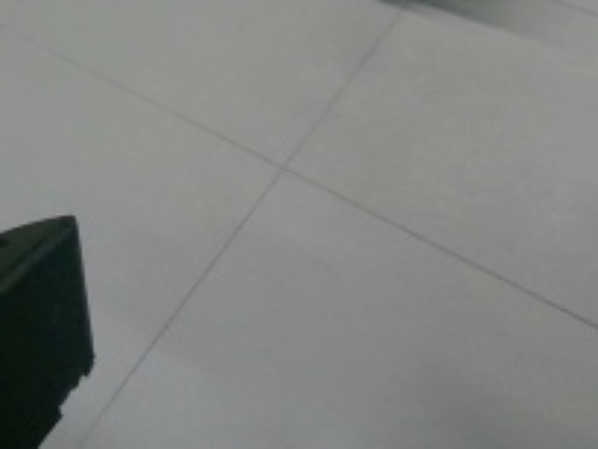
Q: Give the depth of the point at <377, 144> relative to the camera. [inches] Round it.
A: I'd say 7 inches.
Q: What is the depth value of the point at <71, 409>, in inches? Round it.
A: 6 inches from the camera.
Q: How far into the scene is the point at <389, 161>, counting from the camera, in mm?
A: It's 179 millimetres away.
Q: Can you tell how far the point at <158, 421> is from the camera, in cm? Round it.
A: 16 centimetres from the camera.
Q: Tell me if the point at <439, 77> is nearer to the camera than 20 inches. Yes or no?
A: Yes.
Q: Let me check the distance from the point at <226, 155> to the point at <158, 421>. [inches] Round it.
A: approx 3 inches
